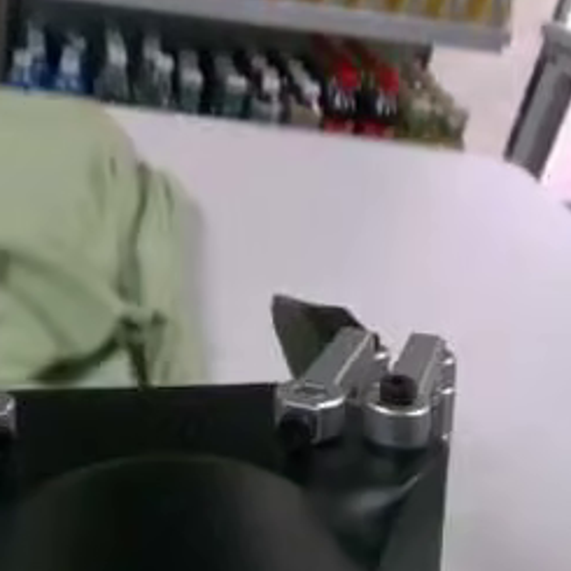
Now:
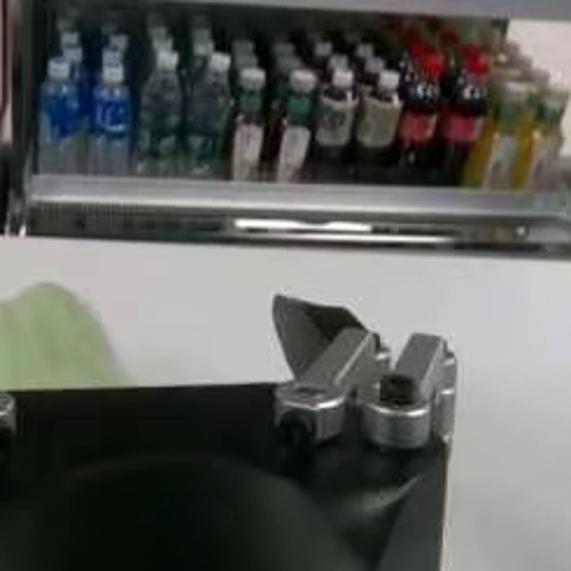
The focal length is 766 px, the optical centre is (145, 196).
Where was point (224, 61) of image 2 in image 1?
[168, 64]
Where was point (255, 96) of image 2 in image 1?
[193, 96]
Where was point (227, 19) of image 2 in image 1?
[177, 35]
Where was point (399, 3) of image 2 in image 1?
[321, 23]
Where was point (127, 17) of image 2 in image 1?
[87, 24]
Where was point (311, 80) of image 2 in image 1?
[243, 85]
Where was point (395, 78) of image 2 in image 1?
[316, 88]
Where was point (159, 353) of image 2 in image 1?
[35, 140]
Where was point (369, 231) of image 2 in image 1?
hidden
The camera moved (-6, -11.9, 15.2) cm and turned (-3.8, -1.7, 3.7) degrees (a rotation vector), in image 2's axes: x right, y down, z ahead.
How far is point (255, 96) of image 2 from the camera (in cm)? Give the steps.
Match in image 1: (193, 96)
Lens distortion: small
Without the rotation = (193, 96) rotated by (3.8, 1.7, -3.7) degrees = (208, 40)
Shift in y = 40 - 96 = -56 px
Pixels from centre = 40 - 196 = -156 px
Depth = (focal length * move down - pixels from centre * move ahead) / shift = (766 * (-11.9) - (-156) * 15.2) / (-56) = (-9115.4 - (-2371.2)) / (-56) = -6744.2 / (-56) = 120.4 cm
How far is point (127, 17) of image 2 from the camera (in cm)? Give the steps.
Match in image 1: (87, 24)
Lens distortion: small
Without the rotation = (87, 24) rotated by (3.8, 1.7, -3.7) degrees = (96, -26)
Shift in y = -26 - 17 = -43 px
Pixels from centre = -26 - 196 = -222 px
Depth = (focal length * move down - pixels from centre * move ahead) / shift = (766 * (-11.9) - (-222) * 15.2) / (-43) = (-9115.4 - (-3374.4)) / (-43) = -5741 / (-43) = 133.5 cm
